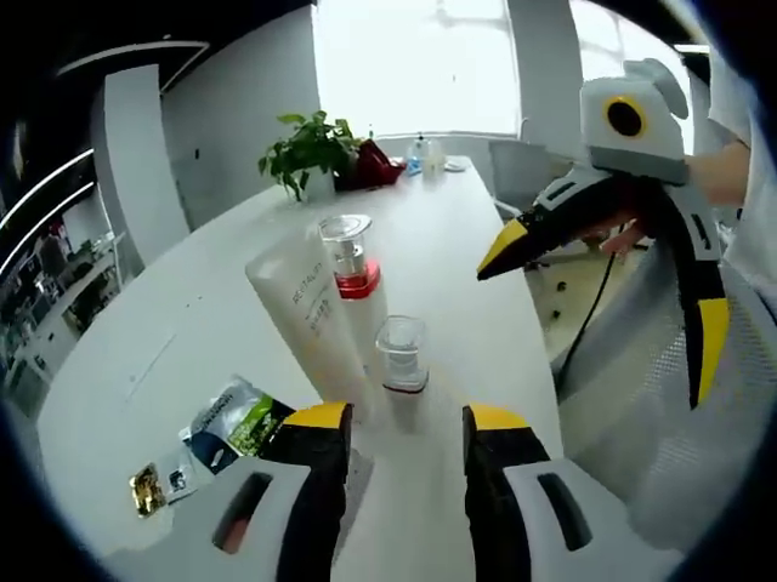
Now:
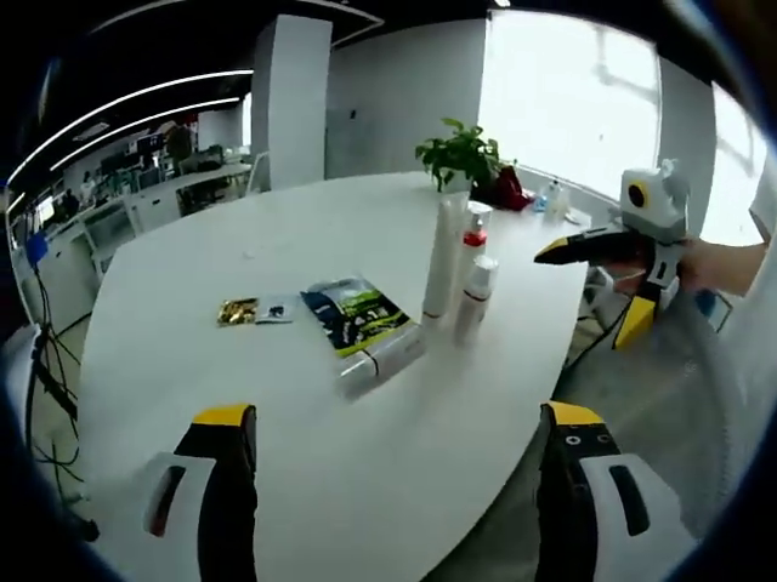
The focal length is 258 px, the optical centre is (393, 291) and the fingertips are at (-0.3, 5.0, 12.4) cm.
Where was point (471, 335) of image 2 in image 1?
[422, 418]
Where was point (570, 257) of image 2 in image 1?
[537, 251]
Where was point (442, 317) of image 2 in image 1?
[368, 411]
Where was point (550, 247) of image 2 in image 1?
[500, 248]
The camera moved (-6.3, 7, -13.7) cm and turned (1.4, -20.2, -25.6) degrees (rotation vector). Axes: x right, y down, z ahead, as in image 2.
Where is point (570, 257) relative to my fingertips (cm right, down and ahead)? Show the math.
In image 1: (537, 251)
Lens distortion: too large to triangulate
Estimated depth ≈ 24.8 cm
Right of the camera ≈ 20.6 cm
Down from the camera ≈ -3.9 cm
Offset = (right, down, depth) - fingertips = (20.6, -3.9, 24.8) - (-0.3, 5.0, 12.4) = (20.9, -8.9, 12.4) cm
Between the fingers? no
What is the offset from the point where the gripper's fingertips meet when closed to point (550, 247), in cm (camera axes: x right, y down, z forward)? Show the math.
In image 1: (500, 248)
Lens distortion: too large to triangulate
Estimated depth ≈ 25.8 cm
Right of the camera ≈ 18.3 cm
Down from the camera ≈ -5.0 cm
Offset = (right, down, depth) - fingertips = (18.3, -5.0, 25.8) - (-0.3, 5.0, 12.4) = (18.6, -10.0, 13.4) cm
Between the fingers? no
